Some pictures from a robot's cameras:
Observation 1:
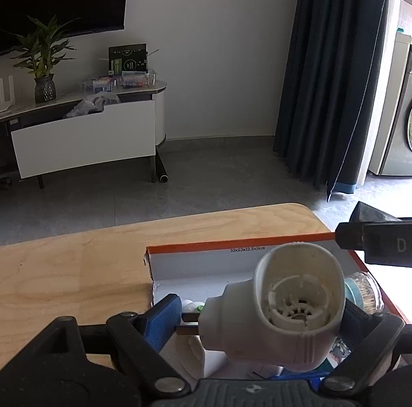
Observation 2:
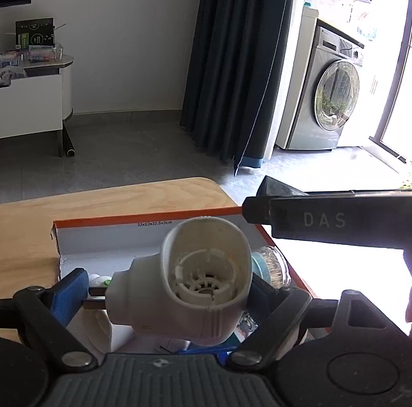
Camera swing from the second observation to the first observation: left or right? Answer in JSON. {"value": "left"}
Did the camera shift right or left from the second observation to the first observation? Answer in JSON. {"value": "left"}
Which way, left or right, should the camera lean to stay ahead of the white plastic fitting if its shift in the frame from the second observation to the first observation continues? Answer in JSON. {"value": "right"}
